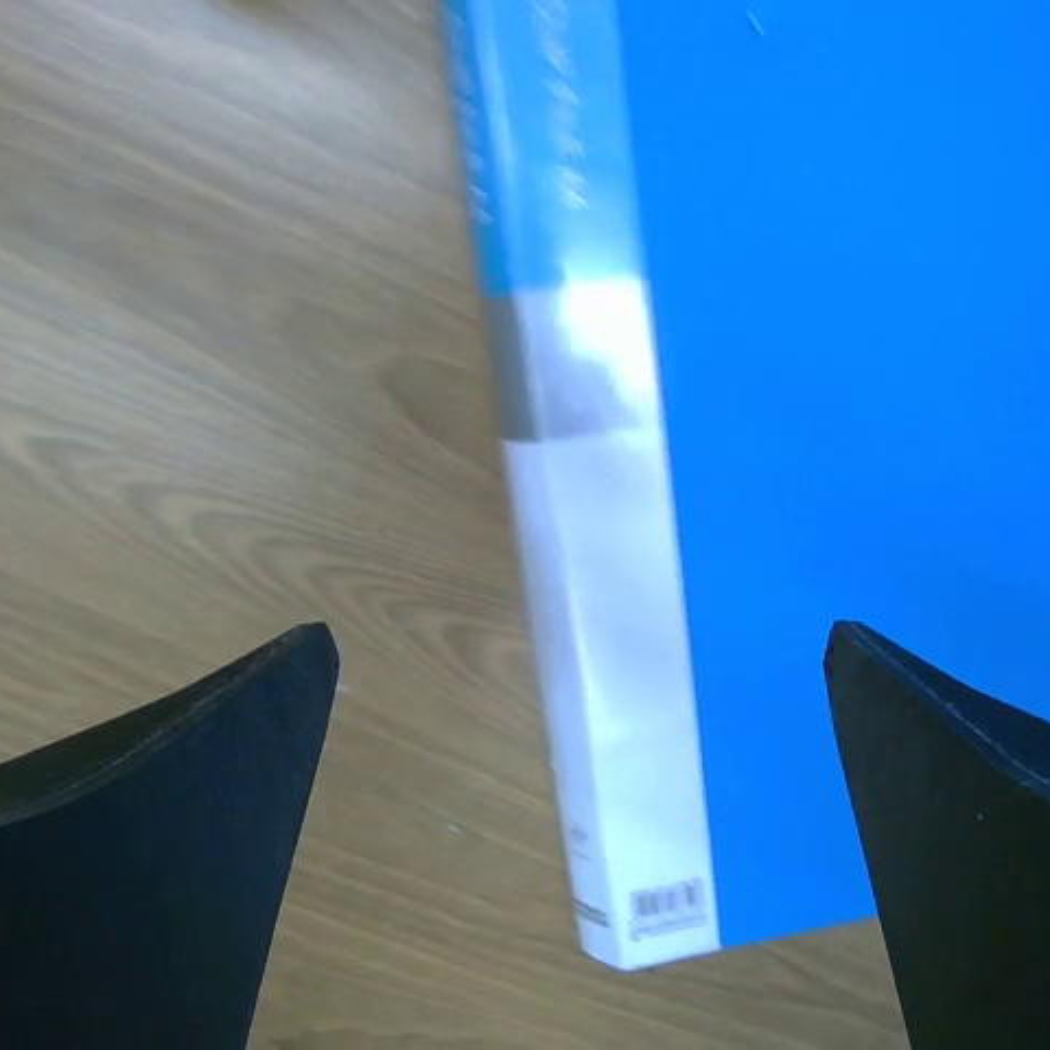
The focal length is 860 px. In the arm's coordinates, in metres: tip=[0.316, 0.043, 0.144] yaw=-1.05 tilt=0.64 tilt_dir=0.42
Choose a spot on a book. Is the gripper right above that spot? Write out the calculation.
Book: pixel (884, 305)
Where the gripper would land: (565, 510)
Gap right in the image ≈ 0.095 m
Gap up in the image ≈ 0.057 m
Image right, in the arm's axes = (cos(yaw), sin(yaw)) = (cos(-1.05), sin(-1.05)) = (0.498, -0.867)
Image up, in the arm's axes = (-sin(yaw), cos(yaw)) = (0.867, 0.498)
Move = gap right × image right + gap up × image up = 0.095 × (0.498, -0.867) + 0.057 × (0.867, 0.498) = (0.097, -0.054) m
New position = tip + move = (0.316, 0.043) + (0.097, -0.054) = (0.413, -0.011) m
Distance to move = √(0.097² + (-0.054)²) = 0.111 m
Lined up (within 0.02 m)? 0.111 ≥ 0.02, so no
